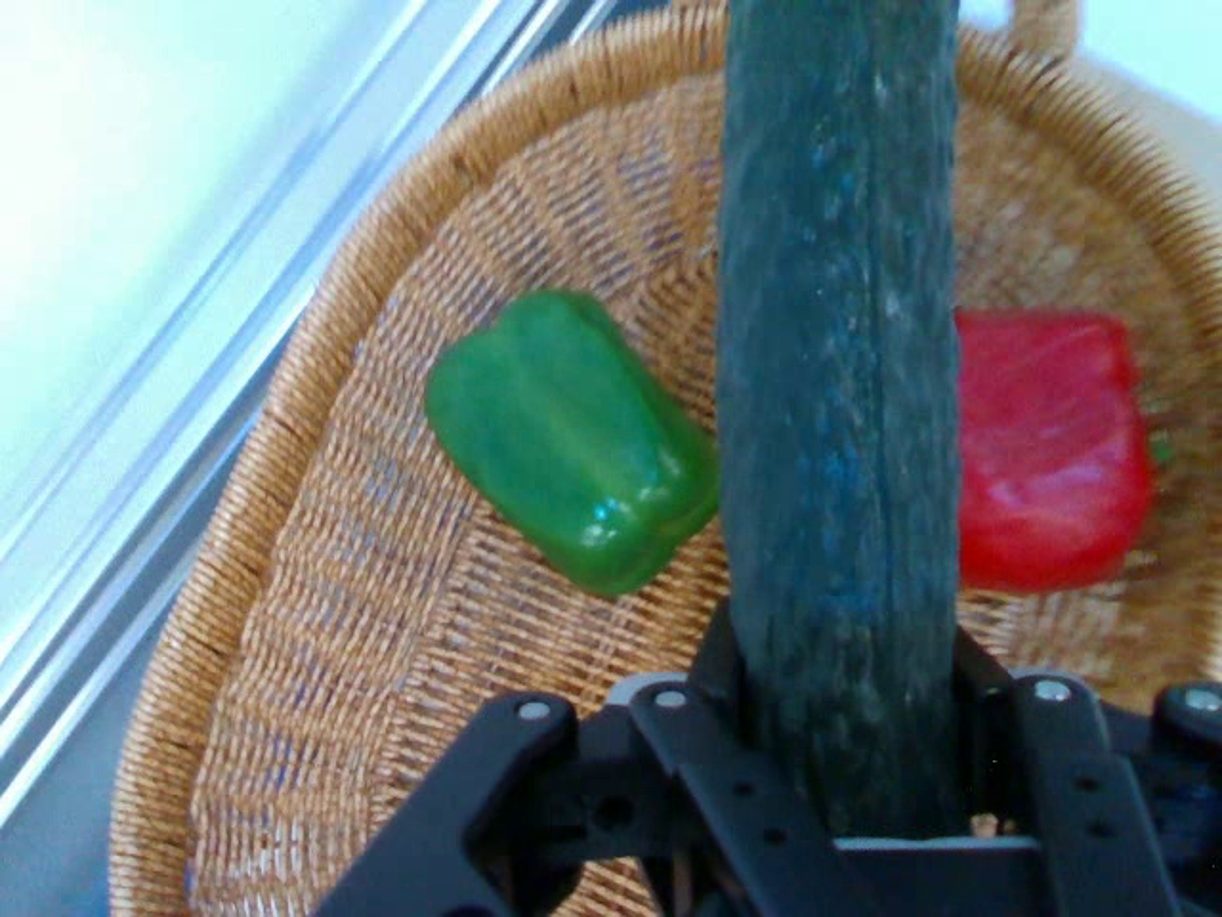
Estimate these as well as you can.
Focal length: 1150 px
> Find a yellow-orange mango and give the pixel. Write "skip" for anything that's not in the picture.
skip
> Where in the image can you see the basket? Write "skip" for anything that's not in the picture.
(327, 633)
> What gripper opening do I need for the green pepper? Tell me briefly. Write "skip" for anything that's not in the picture.
About 5.9 cm, judging by the image.
> Give the pixel coordinates of the cucumber. Write "skip" for anything that's not in the picture.
(841, 383)
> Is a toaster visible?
Nope
